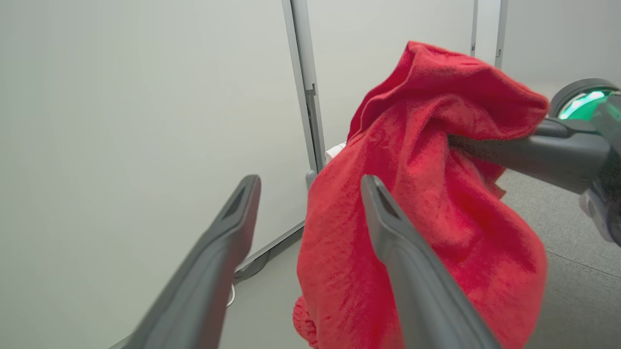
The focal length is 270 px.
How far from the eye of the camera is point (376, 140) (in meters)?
0.12

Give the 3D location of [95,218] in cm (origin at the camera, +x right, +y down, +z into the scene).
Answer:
(-42.3, 8.6, 52.4)

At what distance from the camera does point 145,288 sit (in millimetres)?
624

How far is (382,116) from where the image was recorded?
0.12m

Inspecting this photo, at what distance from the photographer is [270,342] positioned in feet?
2.07

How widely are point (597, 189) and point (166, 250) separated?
71.9 centimetres

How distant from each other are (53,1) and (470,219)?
2.079 feet

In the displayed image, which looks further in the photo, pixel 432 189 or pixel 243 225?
pixel 432 189

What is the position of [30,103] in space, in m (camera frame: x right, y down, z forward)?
(-0.458, -0.116, 0.420)

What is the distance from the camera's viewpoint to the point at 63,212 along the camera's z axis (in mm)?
488

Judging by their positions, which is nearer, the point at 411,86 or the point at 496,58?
the point at 411,86

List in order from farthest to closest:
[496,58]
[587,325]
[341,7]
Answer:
[496,58], [341,7], [587,325]

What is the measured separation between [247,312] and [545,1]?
5.185 feet

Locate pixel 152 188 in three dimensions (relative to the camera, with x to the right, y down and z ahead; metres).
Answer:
(-0.339, 0.031, 0.576)

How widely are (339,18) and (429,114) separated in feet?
2.55

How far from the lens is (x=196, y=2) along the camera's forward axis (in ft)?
1.73

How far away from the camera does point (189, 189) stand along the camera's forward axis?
24.66 inches

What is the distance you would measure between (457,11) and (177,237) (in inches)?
55.63

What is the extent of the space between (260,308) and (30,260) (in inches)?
19.42

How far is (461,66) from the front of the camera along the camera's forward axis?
0.10 meters

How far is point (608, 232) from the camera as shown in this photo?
10.3 centimetres

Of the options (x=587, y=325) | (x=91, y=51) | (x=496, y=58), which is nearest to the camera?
(x=587, y=325)

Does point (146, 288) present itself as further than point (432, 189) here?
Yes
